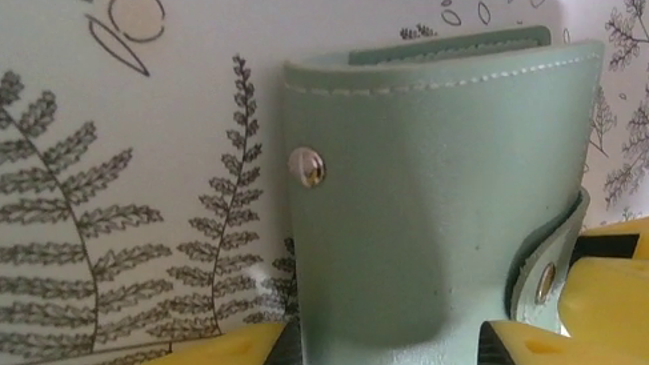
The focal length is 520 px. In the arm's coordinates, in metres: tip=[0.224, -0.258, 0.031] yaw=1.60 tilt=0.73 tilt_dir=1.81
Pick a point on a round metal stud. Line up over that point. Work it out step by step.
Round metal stud: at (305, 167)
Where the gripper would land: (385, 340)
Offset right in the picture ≈ -0.010 m
Offset up in the picture ≈ 0.034 m
Picture right, in the arm's axes = (cos(yaw), sin(yaw)) = (cos(1.60), sin(1.60)) = (-0.029, 1.000)
Picture up, in the arm's axes = (-sin(yaw), cos(yaw)) = (-1.000, -0.029)
Move = offset right * picture right + offset up * picture up = -0.010 * (-0.029, 1.000) + 0.034 * (-1.000, -0.029) = (-0.034, -0.011) m
New position = tip + move = (0.224, -0.258) + (-0.034, -0.011) = (0.190, -0.269) m
Length of the move = sqrt((-0.034)^2 + (-0.011)^2) = 0.036 m
Lined up to begin with (within 0.02 m)? 0.036 >= 0.02, so no
